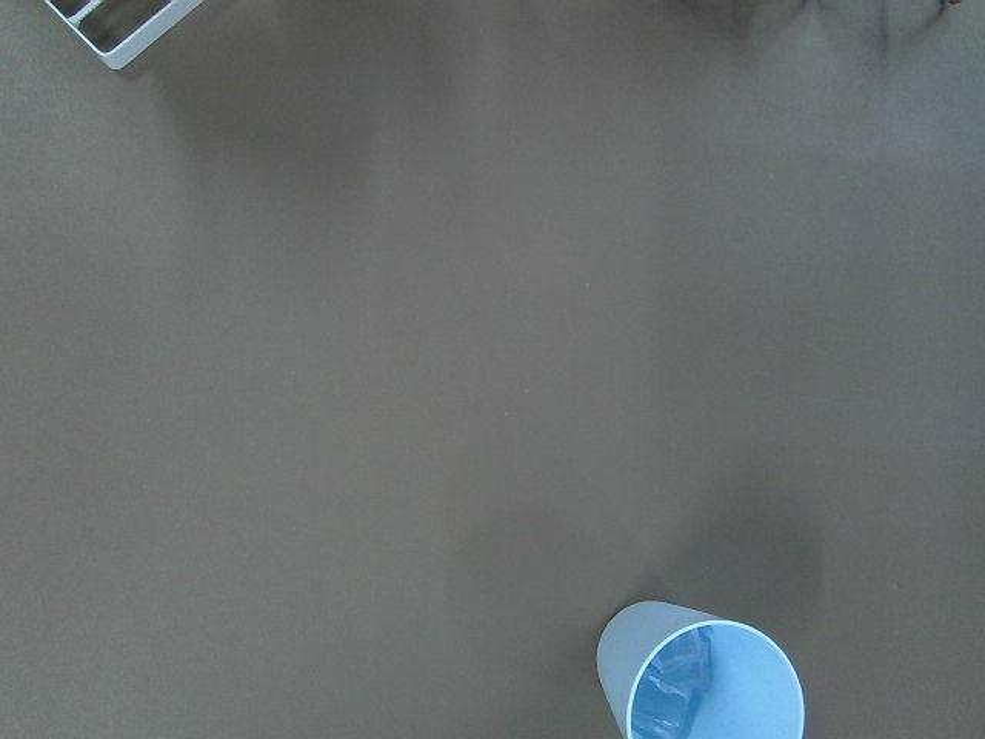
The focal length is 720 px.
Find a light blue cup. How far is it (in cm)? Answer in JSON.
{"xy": [747, 696], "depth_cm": 32.8}
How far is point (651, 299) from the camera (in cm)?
38.9
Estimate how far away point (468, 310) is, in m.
0.375
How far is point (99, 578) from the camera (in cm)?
34.1
